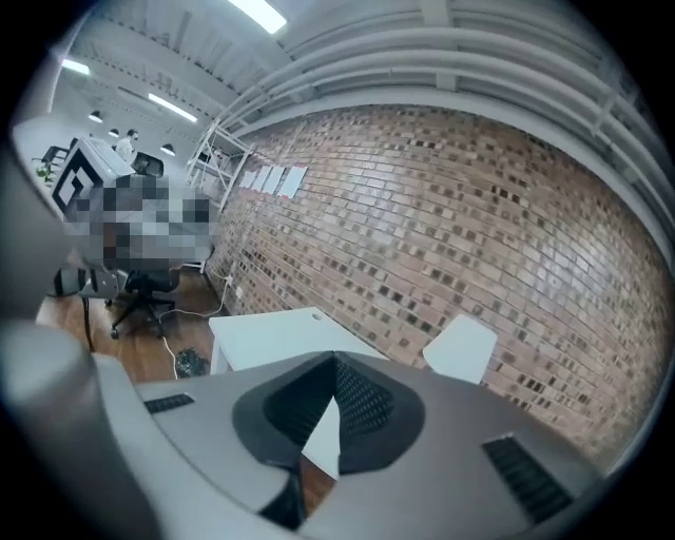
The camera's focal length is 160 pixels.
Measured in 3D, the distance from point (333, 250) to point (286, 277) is 40.6 centimetres.
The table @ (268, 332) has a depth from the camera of 51.6 centimetres.
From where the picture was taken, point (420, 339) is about 65.0 centimetres away.
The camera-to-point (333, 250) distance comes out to 92.0 centimetres.
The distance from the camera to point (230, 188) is 174.3 centimetres.
